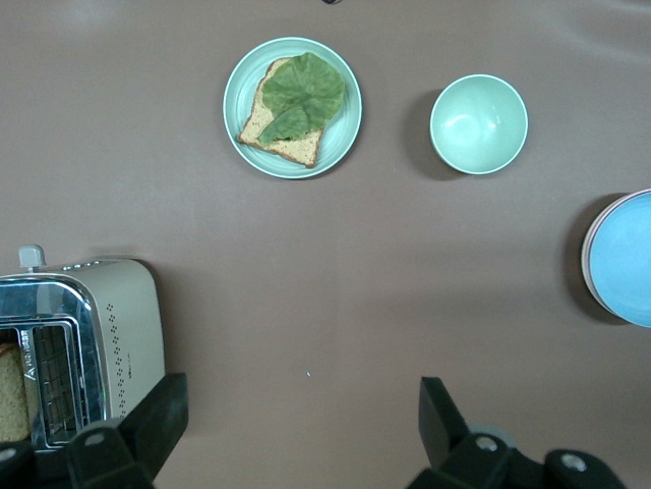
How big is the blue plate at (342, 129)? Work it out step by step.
Actual span ≈ 20.1 cm
Edges: (242, 58), (342, 157)
Span in the image = √((342 - 242)² + (157 - 58)²) = 141 px
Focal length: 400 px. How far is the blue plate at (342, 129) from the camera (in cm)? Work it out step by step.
Distance from the camera = focal length × actual span / span in the image = 400 × 20.1 / 141 = 57.0 cm
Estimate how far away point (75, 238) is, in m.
0.602
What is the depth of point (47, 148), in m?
0.590
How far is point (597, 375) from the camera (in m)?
0.624
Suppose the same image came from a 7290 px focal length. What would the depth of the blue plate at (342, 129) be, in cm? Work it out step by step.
Distance from the camera = focal length × actual span / span in the image = 7290 × 20.1 / 141 = 1039.2 cm
